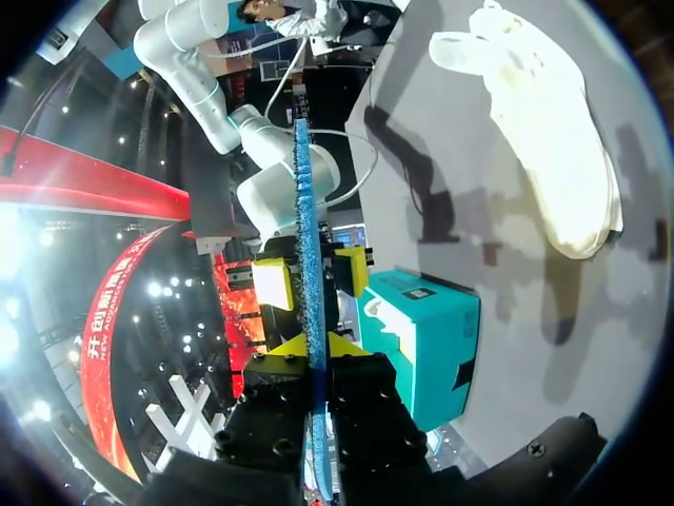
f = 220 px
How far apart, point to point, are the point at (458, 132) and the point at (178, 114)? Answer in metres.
Approx. 6.24 m
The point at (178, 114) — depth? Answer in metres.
Approx. 3.80 m
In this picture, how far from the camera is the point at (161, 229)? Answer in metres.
Approx. 3.97 m
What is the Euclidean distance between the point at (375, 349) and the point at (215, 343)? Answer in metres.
Approx. 5.99 m
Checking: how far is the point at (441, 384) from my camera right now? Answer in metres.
Approx. 0.31 m
